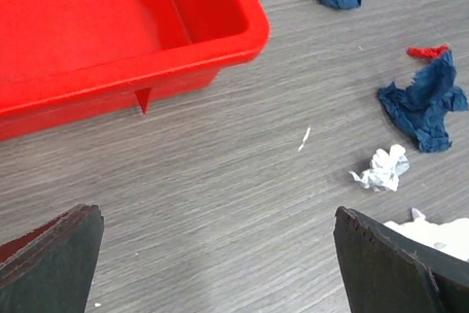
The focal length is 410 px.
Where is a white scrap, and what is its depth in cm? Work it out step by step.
Pixel: (386, 166)
Opposite edges: (373, 156), (397, 187)
Span in pixels = sqrt((397 - 373)**2 + (187 - 156)**2) = 39 px
Physical span ~ 2.9 cm
Distance from the camera = focal length * physical span / span in pixels = 410 * 2.9 / 39 = 30.5 cm
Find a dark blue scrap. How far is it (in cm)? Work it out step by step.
Pixel: (418, 107)
Opposite edges: (398, 127), (463, 91)
Span in pixels = sqrt((463 - 398)**2 + (127 - 91)**2) = 74 px
Physical span ~ 5.6 cm
Distance from the camera = focal length * physical span / span in pixels = 410 * 5.6 / 74 = 31.0 cm
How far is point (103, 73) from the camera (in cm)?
20.1
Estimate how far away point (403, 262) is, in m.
0.094
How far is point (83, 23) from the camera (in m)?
0.287
